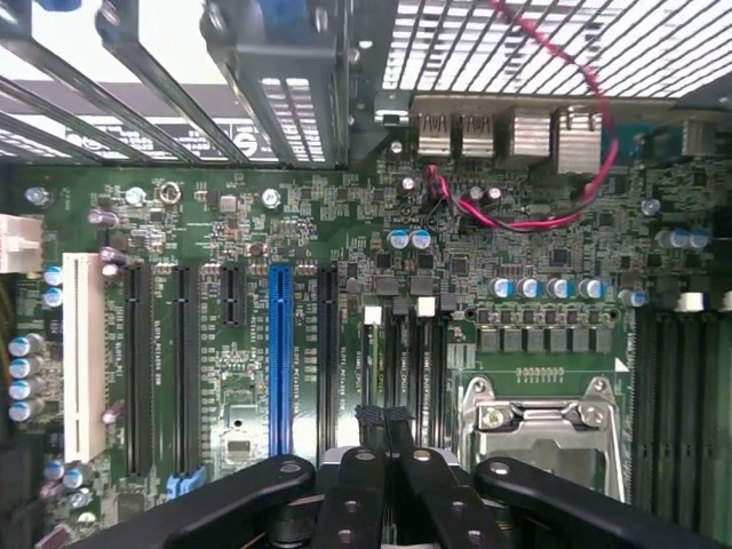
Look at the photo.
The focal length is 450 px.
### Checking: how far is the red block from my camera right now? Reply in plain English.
This image doesn't seem to have a red block in it.

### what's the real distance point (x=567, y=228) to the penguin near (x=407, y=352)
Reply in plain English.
I don't see the penguin anywhere in the frame.

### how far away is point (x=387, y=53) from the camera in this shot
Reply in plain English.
The estimated depth of point (x=387, y=53) from the camera is 13.1 cm.

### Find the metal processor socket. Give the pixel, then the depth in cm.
(x=549, y=439), 20.1 cm

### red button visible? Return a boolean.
False

